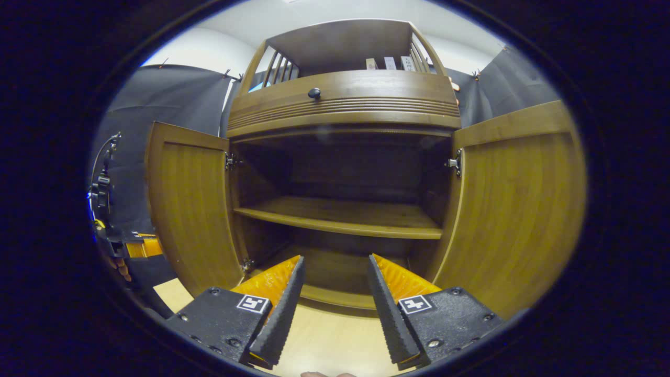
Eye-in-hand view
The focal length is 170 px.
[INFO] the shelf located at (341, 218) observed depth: 0.401m.
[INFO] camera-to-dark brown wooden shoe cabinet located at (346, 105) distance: 0.275m.
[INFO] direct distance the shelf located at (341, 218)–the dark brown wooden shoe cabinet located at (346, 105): 0.284m.
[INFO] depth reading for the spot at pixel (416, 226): 0.339m.
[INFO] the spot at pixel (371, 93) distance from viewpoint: 0.262m.
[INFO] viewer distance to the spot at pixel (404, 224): 0.355m.
